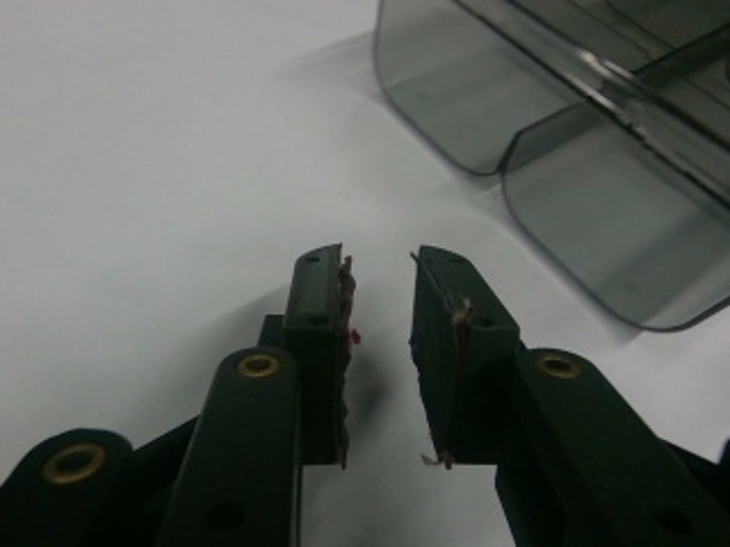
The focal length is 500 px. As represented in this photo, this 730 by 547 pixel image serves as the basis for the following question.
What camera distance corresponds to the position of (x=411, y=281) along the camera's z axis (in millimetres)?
133

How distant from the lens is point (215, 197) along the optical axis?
0.461 feet

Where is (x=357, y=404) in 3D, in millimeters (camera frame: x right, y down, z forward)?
(-2, 30, 115)

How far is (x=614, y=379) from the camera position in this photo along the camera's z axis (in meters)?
0.127

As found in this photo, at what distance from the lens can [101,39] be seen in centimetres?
17.1

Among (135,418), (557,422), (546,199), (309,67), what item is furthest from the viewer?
(309,67)

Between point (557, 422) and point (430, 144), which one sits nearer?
point (557, 422)

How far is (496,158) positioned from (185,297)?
10.2 cm

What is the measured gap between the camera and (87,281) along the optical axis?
12.1 centimetres

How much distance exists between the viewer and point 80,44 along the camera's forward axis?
168 millimetres

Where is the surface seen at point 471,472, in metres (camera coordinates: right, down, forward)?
(0.023, 0.044, 0.110)

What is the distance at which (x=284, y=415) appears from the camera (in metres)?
0.061

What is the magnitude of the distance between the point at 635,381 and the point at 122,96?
6.77 inches

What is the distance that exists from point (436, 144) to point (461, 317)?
0.096m

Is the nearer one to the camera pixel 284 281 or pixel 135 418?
pixel 135 418

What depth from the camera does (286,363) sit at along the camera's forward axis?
72mm

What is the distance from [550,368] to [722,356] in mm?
89
